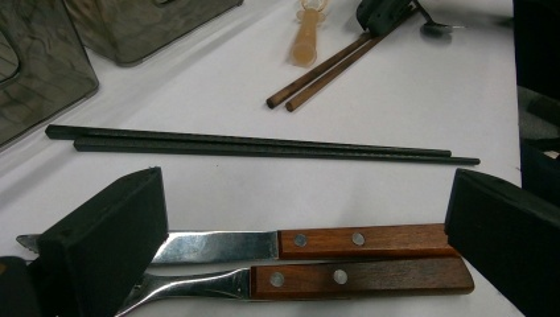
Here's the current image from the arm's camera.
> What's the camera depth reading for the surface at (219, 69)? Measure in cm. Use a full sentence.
In camera coordinates, the surface at (219, 69) has a depth of 21.3 cm.
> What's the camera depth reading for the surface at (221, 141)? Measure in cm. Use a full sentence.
In camera coordinates, the surface at (221, 141) has a depth of 16.7 cm.
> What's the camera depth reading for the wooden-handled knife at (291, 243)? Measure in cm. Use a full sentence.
In camera coordinates, the wooden-handled knife at (291, 243) has a depth of 12.6 cm.
